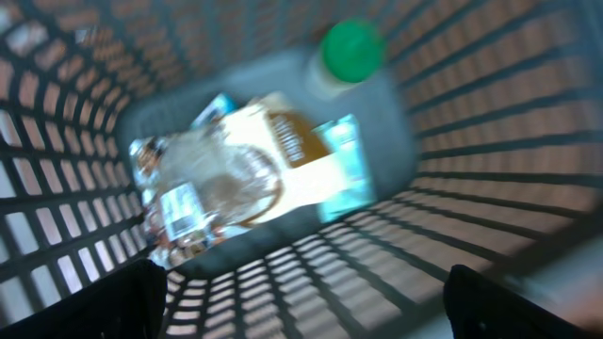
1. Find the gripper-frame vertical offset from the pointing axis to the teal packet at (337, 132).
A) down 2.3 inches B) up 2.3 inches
A
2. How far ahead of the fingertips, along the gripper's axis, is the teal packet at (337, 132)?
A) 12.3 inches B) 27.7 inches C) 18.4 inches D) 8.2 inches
A
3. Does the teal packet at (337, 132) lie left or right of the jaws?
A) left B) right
B
